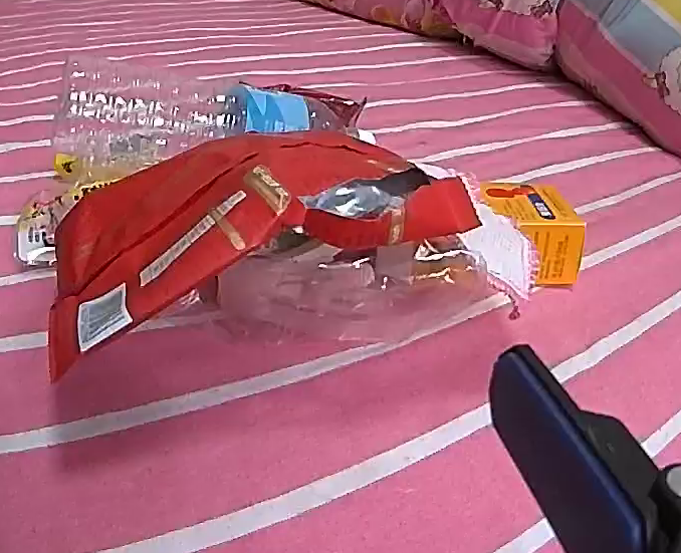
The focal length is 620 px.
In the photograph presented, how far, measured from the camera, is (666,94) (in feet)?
2.018

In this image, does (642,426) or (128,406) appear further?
(642,426)

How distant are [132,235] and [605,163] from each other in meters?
0.502

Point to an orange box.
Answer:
(541, 233)

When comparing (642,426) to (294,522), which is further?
(642,426)

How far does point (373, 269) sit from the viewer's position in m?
0.281

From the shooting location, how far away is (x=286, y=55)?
782 mm

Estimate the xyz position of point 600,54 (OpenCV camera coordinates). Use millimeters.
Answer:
(332, -260, 688)

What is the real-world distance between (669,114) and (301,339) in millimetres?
539

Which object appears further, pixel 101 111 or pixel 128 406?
pixel 101 111

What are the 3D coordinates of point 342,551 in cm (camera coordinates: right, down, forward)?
(0.4, 11.2, 23.4)

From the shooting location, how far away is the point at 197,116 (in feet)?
1.199

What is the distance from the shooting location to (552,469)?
0.103m

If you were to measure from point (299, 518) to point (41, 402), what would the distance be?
12.9cm

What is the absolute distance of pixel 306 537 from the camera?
235mm

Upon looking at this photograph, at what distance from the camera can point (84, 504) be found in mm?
225

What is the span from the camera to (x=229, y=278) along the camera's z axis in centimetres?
29.1

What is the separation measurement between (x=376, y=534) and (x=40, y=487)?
0.139 m

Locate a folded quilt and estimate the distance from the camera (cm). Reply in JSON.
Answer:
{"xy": [632, 12], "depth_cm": 62.1}
